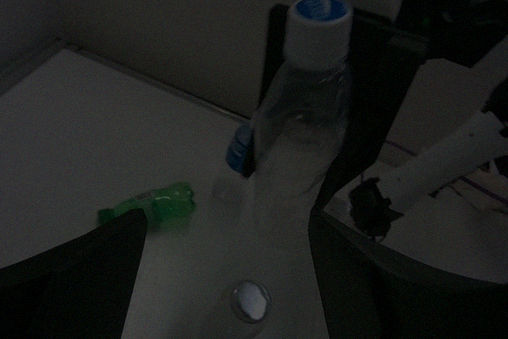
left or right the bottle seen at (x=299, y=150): Right
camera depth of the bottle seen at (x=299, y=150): 19.2 cm
